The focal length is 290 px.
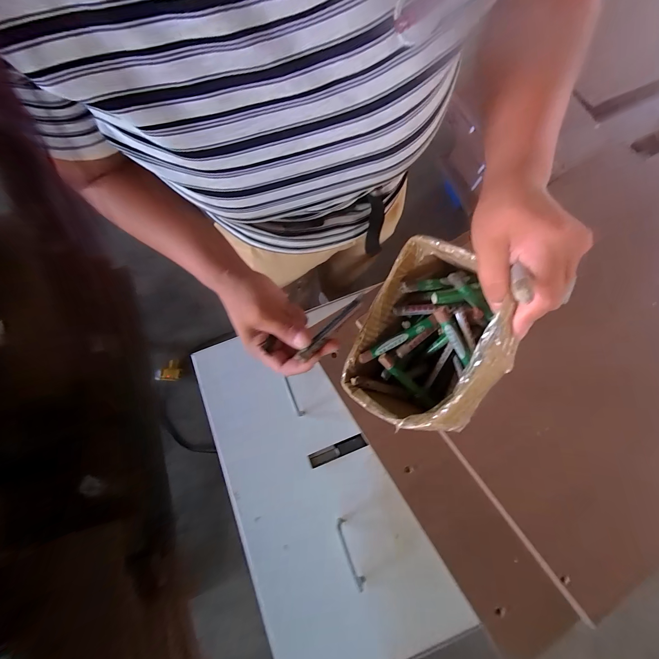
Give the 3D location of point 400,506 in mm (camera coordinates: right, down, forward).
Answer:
(122, 305, 491)

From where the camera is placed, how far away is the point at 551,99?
24.7 cm

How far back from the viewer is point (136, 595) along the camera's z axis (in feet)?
1.96

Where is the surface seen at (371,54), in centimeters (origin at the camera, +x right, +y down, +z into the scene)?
(2.7, -17.5, 18.3)

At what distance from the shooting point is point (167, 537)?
0.75 m

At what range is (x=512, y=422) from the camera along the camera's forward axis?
1.791 ft

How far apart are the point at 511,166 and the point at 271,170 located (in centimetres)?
20.9

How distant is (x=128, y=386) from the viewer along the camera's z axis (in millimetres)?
946

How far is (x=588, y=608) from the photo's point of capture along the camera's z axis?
40.4cm

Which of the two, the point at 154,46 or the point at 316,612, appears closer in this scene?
the point at 154,46

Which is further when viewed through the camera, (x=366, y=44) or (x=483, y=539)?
(x=483, y=539)

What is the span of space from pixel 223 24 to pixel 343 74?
0.243 feet

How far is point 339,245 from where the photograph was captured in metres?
0.46

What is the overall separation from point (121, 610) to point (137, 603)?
43 mm

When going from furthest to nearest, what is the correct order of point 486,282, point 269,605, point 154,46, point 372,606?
point 372,606 > point 269,605 > point 486,282 > point 154,46

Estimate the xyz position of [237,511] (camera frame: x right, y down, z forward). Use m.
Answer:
(-0.152, 0.300, 0.472)

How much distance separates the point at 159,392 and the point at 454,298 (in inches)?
46.05

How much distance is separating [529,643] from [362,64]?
2.314ft

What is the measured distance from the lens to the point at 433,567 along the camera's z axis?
0.53 m

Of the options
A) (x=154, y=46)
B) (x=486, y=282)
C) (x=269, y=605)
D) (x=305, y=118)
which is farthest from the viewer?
(x=269, y=605)

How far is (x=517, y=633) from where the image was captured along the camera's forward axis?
0.41 metres

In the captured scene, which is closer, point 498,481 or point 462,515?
point 462,515

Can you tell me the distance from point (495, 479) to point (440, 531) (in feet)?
0.50
